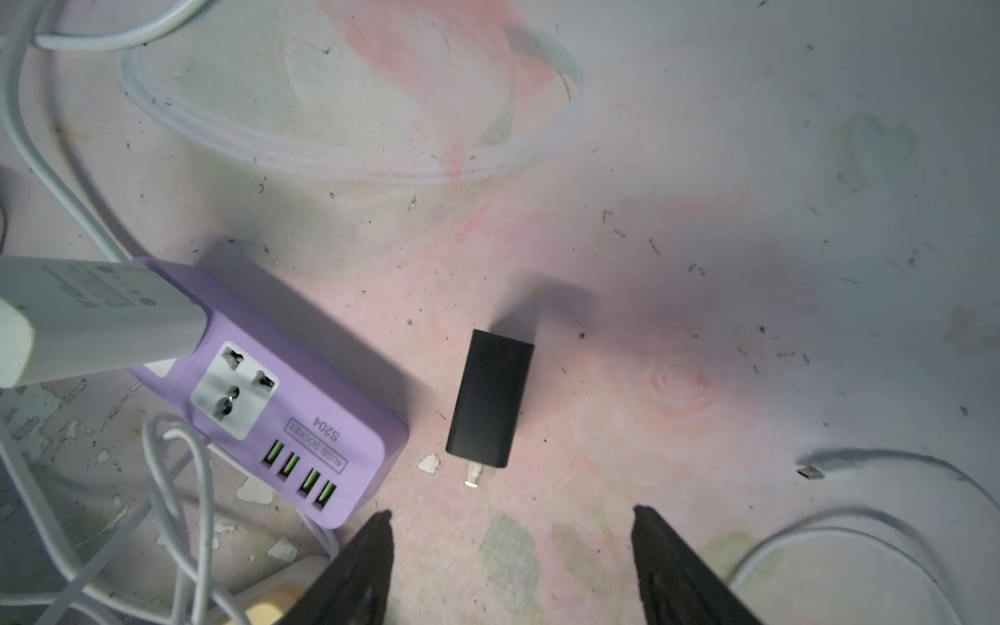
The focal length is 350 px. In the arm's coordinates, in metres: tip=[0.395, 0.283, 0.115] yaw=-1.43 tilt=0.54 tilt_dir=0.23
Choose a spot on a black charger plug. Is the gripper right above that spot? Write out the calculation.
Black charger plug: at (489, 400)
Going straight down, the gripper lands at: (517, 438)
Gap right in the picture ≈ -0.011 m
Gap up in the picture ≈ 0.024 m
Picture right, in the arm's axes = (cos(yaw), sin(yaw)) = (cos(-1.43), sin(-1.43)) = (0.140, -0.990)
Picture up, in the arm's axes = (-sin(yaw), cos(yaw)) = (0.990, 0.140)
Move = gap right × picture right + gap up × picture up = -0.011 × (0.140, -0.990) + 0.024 × (0.990, 0.140) = (0.022, 0.014) m
Goal = tip + move = (0.395, 0.283) + (0.022, 0.014) = (0.417, 0.297) m
Length of the move = √(0.022² + 0.014²) = 0.026 m
Lined up (within 0.02 m)? 0.026 ≥ 0.02, so no
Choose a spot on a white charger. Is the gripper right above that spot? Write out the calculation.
White charger: at (91, 320)
Going straight down, the gripper lands at: (517, 438)
Gap right in the picture ≈ -0.152 m
Gap up in the picture ≈ 0.054 m
Picture right, in the arm's axes = (cos(yaw), sin(yaw)) = (cos(-1.43), sin(-1.43)) = (0.140, -0.990)
Picture up, in the arm's axes = (-sin(yaw), cos(yaw)) = (0.990, 0.140)
Move = gap right × picture right + gap up × picture up = -0.152 × (0.140, -0.990) + 0.054 × (0.990, 0.140) = (0.032, 0.158) m
Goal = tip + move = (0.395, 0.283) + (0.032, 0.158) = (0.427, 0.441) m
Length of the move = √(0.032² + 0.158²) = 0.161 m
Lined up (within 0.02 m)? 0.161 ≥ 0.02, so no
